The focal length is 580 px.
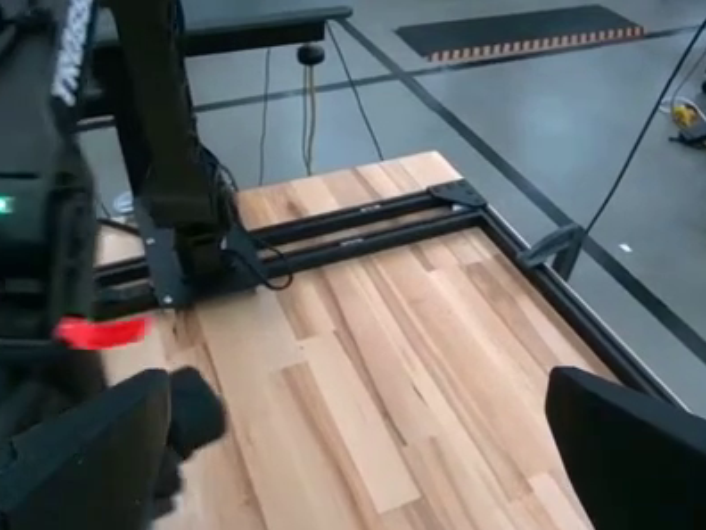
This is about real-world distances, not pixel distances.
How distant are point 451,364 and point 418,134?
88.36 inches

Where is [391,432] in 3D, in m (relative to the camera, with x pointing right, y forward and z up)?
(0.036, 0.548, -0.160)

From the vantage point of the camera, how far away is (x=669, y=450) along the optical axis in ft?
0.25

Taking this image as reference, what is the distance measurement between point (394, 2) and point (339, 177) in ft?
11.80

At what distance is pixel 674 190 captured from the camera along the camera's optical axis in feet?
8.13

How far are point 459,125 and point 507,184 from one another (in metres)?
0.49

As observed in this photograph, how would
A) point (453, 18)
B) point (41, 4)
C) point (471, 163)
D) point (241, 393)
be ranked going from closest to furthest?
point (41, 4) → point (241, 393) → point (471, 163) → point (453, 18)

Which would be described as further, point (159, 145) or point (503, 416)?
point (503, 416)

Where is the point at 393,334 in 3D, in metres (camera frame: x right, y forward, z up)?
(0.043, 0.641, -0.077)

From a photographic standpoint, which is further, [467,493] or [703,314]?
[703,314]

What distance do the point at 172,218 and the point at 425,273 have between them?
31.0cm

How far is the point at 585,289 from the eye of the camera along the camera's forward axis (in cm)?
198.6

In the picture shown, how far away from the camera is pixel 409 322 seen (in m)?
0.66

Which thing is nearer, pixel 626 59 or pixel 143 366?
pixel 143 366

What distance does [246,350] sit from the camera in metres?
0.61

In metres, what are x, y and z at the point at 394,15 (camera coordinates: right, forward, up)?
(0.265, 3.844, 1.619)

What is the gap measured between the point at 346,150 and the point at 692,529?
8.427 ft

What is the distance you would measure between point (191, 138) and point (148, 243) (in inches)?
9.23

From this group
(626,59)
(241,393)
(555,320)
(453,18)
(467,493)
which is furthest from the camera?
(453,18)

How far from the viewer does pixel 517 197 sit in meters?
2.41

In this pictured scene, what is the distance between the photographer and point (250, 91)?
2.86 meters

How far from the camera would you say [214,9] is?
0.99 metres

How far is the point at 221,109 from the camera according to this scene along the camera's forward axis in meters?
2.71
